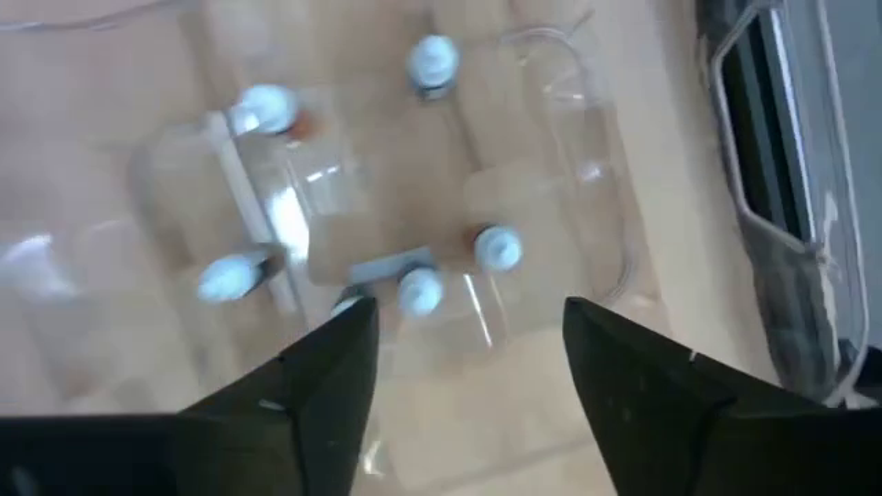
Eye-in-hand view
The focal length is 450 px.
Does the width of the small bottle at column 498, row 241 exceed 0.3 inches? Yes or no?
yes

